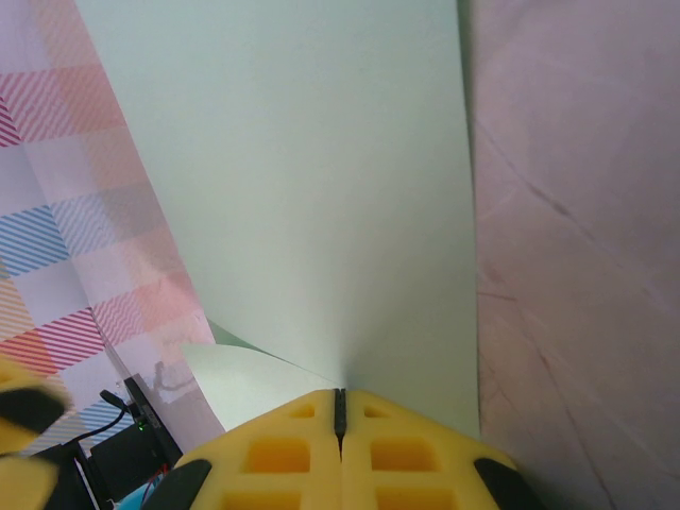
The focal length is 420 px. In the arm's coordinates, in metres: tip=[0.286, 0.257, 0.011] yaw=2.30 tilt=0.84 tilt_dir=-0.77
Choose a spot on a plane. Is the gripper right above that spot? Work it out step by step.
Plane: at (320, 191)
Going straight down, the gripper lands at: (354, 404)
Gap right in the image ~ -0.008 m
Gap up in the image ~ 0.049 m
Image right, in the arm's axes = (cos(yaw), sin(yaw)) = (cos(2.30), sin(2.30)) = (-0.666, 0.746)
Image up, in the arm's axes = (-sin(yaw), cos(yaw)) = (-0.746, -0.666)
Move = gap right * image right + gap up * image up = -0.008 * (-0.666, 0.746) + 0.049 * (-0.746, -0.666) = (-0.031, -0.039) m
Target = tip + move = (0.286, 0.257) + (-0.031, -0.039) = (0.255, 0.218) m
Distance to move = sqrt((-0.031)**2 + (-0.039)**2) = 0.050 m
Lined up (within 0.02 m)? 0.050 >= 0.02, so no
